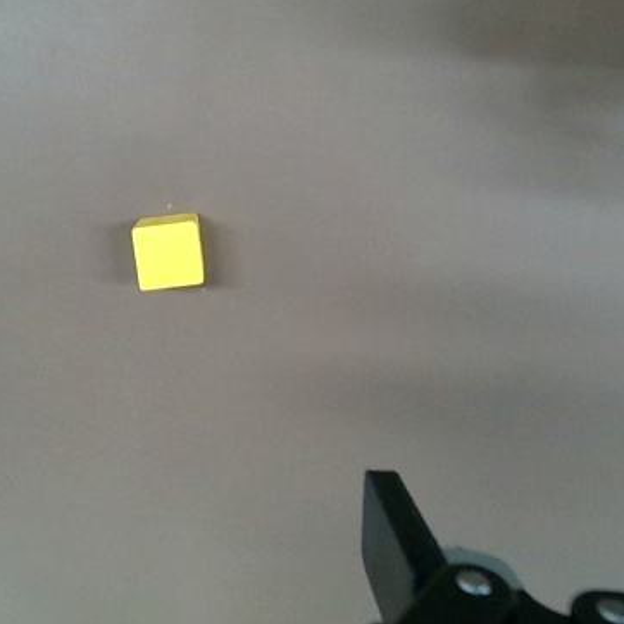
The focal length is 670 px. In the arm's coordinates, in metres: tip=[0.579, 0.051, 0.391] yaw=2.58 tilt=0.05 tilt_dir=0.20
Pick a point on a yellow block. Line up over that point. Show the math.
Yellow block: at (166, 240)
Where the gripper would land: (219, 242)
Offset right in the image ≈ -0.038 m
Offset up in the image ≈ 0.010 m
Image right, in the arm's axes = (cos(yaw), sin(yaw)) = (cos(2.58), sin(2.58)) = (-0.846, 0.533)
Image up, in the arm's axes = (-sin(yaw), cos(yaw)) = (-0.533, -0.846)
Move = offset right * image right + offset up * image up = -0.038 * (-0.846, 0.533) + 0.010 * (-0.533, -0.846) = (0.027, -0.029) m
New position = tip + move = (0.579, 0.051) + (0.027, -0.029) = (0.606, 0.022) m
Distance to move = sqrt(0.027^2 + (-0.029)^2) = 0.040 m
Lined up already (within 0.02 m)? 0.040 >= 0.02, so no
